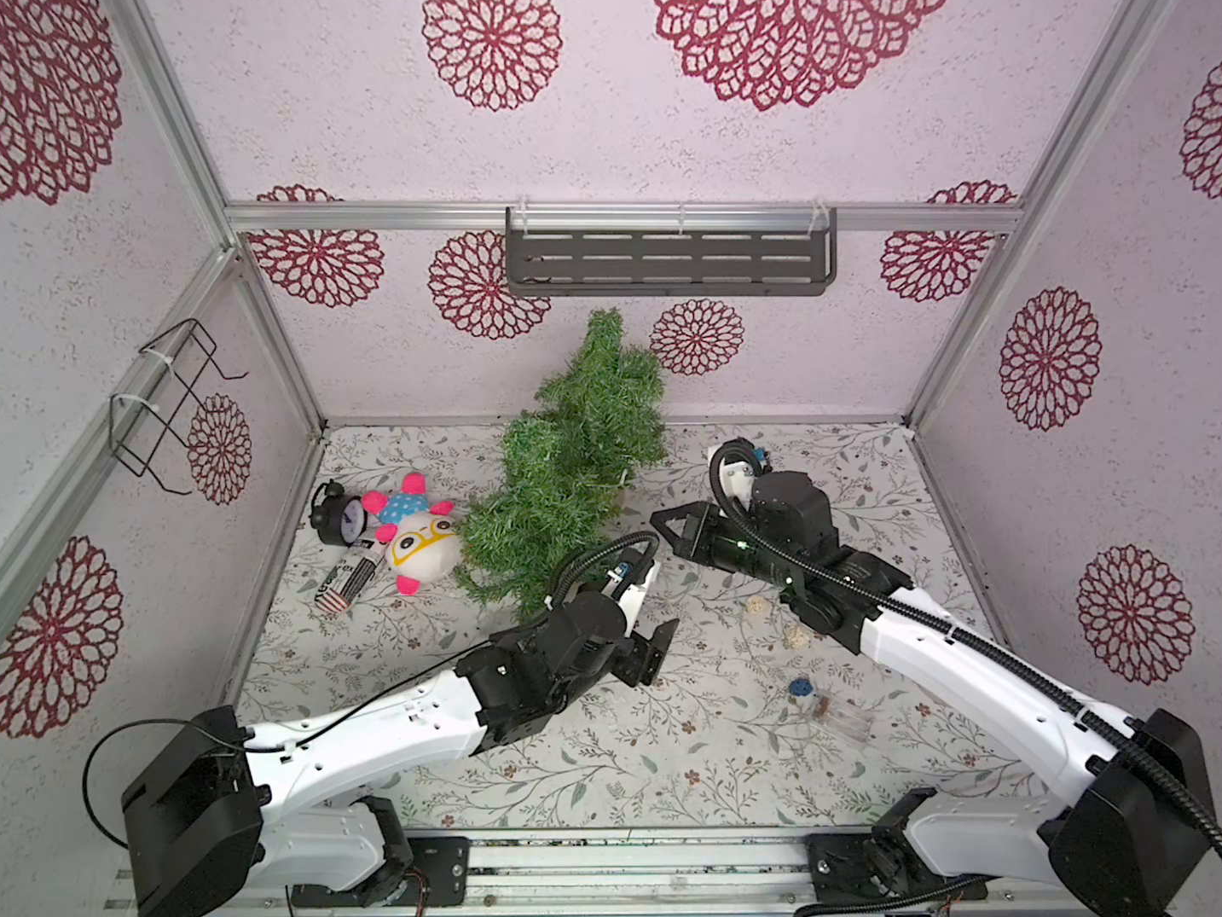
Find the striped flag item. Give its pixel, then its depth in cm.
(339, 591), 96.5 cm
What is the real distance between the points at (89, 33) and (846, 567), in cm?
99.6
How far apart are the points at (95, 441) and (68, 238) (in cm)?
21.8
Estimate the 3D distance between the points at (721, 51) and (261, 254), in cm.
73.6
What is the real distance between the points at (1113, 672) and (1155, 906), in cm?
52.8
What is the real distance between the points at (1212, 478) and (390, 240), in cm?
110.0
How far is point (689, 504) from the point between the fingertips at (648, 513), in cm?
6.6
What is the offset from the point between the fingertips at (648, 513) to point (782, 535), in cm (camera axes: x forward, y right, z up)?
-16.8, 11.1, -1.1
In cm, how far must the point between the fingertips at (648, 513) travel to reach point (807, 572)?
22.1
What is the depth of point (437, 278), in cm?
104.3
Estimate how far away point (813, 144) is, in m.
0.888
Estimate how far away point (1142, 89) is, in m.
0.776
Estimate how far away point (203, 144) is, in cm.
87.3
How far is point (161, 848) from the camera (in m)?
0.427
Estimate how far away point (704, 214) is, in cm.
93.4
